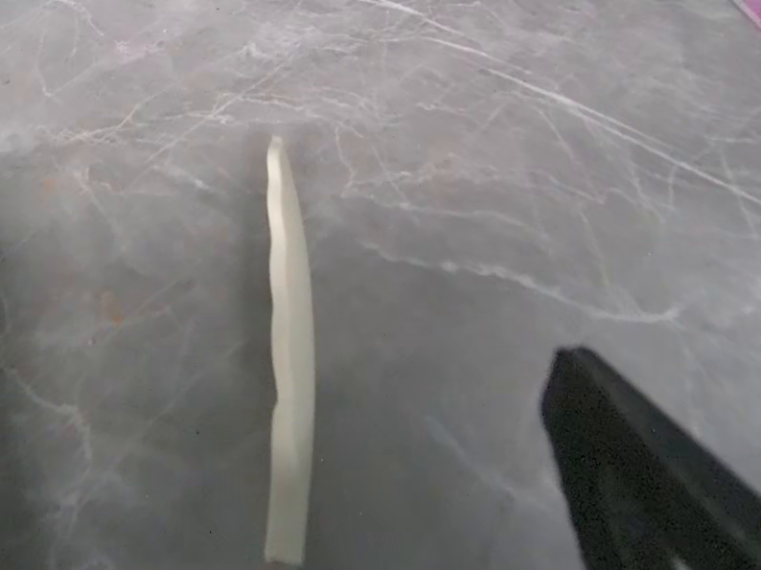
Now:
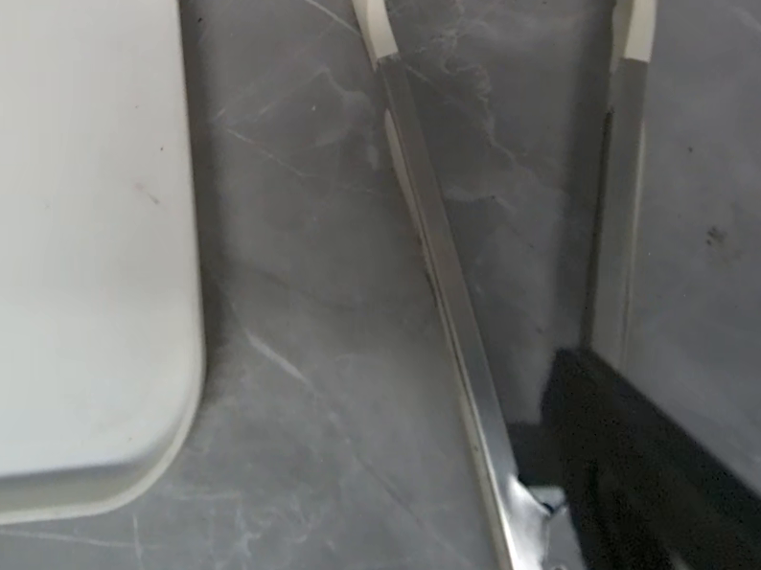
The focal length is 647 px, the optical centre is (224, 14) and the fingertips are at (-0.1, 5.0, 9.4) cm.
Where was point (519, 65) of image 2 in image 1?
[161, 550]
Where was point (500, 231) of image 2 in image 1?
out of view
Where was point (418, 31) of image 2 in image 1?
[26, 502]
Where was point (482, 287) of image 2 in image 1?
out of view
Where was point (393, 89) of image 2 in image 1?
out of view
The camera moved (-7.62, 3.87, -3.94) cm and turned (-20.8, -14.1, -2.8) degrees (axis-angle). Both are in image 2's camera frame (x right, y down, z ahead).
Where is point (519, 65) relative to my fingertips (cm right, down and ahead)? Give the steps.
In image 1: (161, 550)
Lens distortion: small
Corrected for the turn = (161, 550) rotated by (20.8, 14.1, 2.8) degrees = (303, 236)
Disparity in x = 303 − 519 = -216 px
Pixels from centre = 303 − 224 = 79 px
Depth = (focal length × move right − pixels from centre × move ahead) ÷ disparity = (647 × (-7.62) − 79 × (-3.94)) ÷ (-216) = (-4930.14 − (-311.26)) ÷ (-216) = -4618.88 ÷ (-216) = 21.4 cm
Right of the camera = (x − centre x) × depth ÷ focal length = (519 − 224) × 21.4 ÷ 647 = 9.8 cm
Down from the camera = (y − centre y) × depth ÷ focal length = (65 − 14) × 21.4 ÷ 647 = 1.7 cm
Offset = (right, down, depth) − fingertips = (9.8, 1.7, 21.4) − (-0.1, 5.0, 9.4) = (9.9, -3.3, 12.0) cm
Between the fingers? no
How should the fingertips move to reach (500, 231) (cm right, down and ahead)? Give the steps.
In image 1: out of view, so can't triangulate
Depth ≈ 19.7 cm
Right of the camera ≈ 8.4 cm
Down from the camera ≈ 6.2 cm
Offset = (right, down, depth) − fingertips = (8.4, 6.2, 19.7) − (-0.1, 5.0, 9.4) = (8.5, 1.2, 10.3) cm
Between the fingers? no
